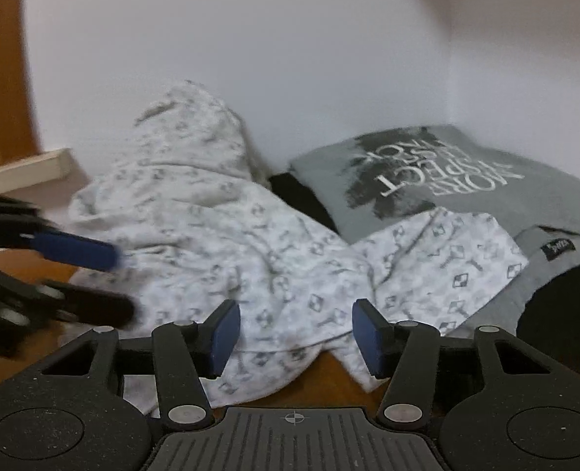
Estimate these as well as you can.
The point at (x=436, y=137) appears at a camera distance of 48 centimetres.
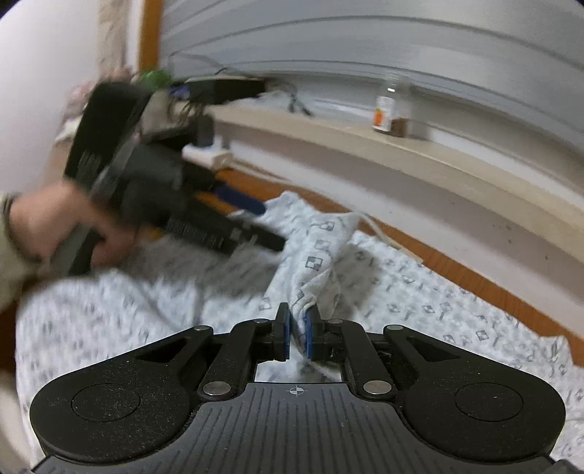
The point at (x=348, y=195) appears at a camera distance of 36 centimetres.
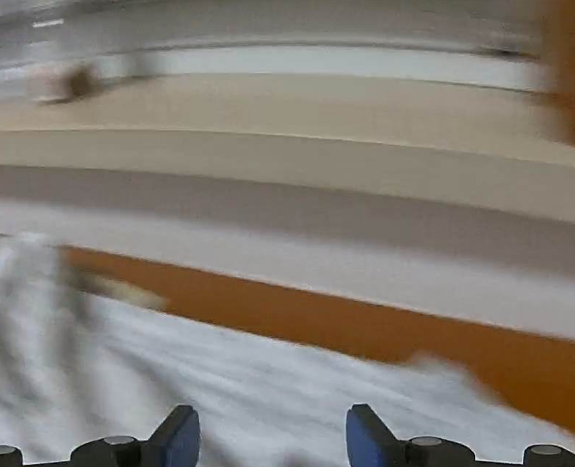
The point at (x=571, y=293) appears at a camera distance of 26 centimetres.
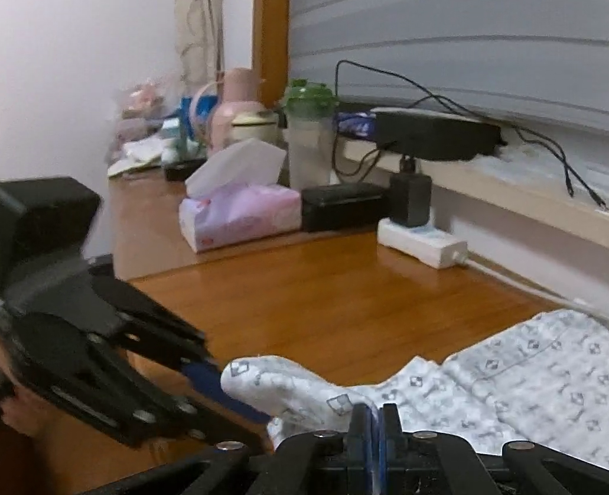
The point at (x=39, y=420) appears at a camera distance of 22 centimetres.
